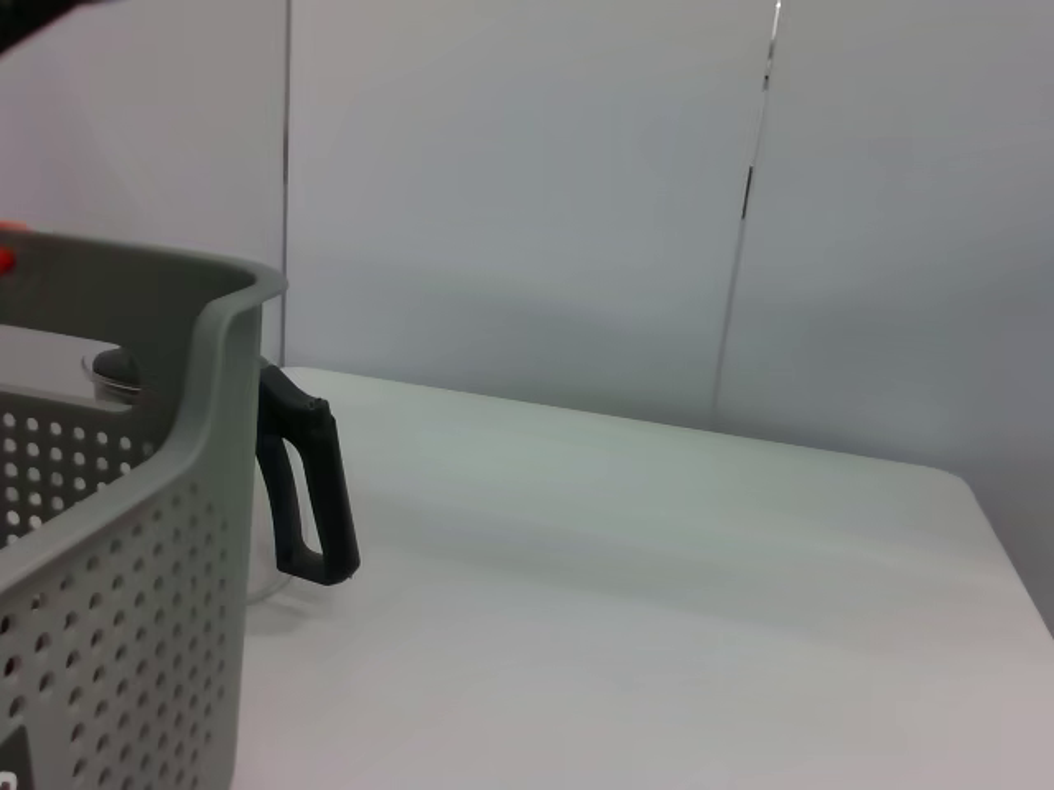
<question>Roughly how long would you say the black handle located at [293, 418] is?</question>
<answer>103 millimetres</answer>
